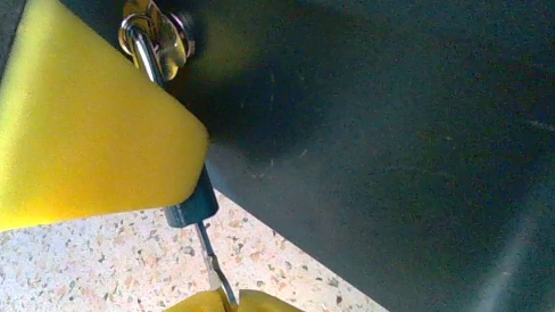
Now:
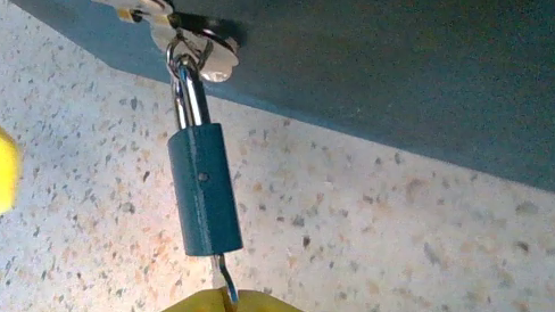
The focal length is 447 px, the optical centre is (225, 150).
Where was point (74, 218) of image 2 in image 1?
[138, 252]
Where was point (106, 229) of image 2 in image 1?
[167, 266]
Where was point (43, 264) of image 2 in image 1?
[106, 288]
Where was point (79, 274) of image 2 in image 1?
[139, 301]
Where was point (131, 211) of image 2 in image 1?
[191, 254]
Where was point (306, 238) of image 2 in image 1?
[339, 297]
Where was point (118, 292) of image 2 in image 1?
out of view
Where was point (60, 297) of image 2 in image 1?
out of view
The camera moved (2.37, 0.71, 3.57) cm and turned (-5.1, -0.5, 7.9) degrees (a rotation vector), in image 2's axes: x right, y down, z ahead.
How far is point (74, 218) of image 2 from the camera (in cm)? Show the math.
Same point in image 1: (138, 252)
Lens distortion: small
Corrected for the turn = (138, 252) rotated by (5.1, 0.5, -7.9) degrees = (155, 221)
Shift in x = 155 - 74 = 81 px
Pixels from centre = 155 - 225 = -70 px
Depth = (focal length * move right - pixels from centre * move ahead) / shift = (447 * 2.37 - (-70) * 3.57) / 81 = (1059.39 - (-249.9)) / 81 = 1309.29 / 81 = 16.2 cm
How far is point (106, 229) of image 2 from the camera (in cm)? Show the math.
Same point in image 1: (167, 266)
Lens distortion: small
Corrected for the turn = (167, 266) rotated by (5.1, 0.5, -7.9) degrees = (185, 231)
Shift in x = 185 - 106 = 79 px
Pixels from centre = 185 - 225 = -40 px
Depth = (focal length * move right - pixels from centre * move ahead) / shift = (447 * 2.37 - (-40) * 3.57) / 79 = (1059.39 - (-142.8)) / 79 = 1202.19 / 79 = 15.2 cm
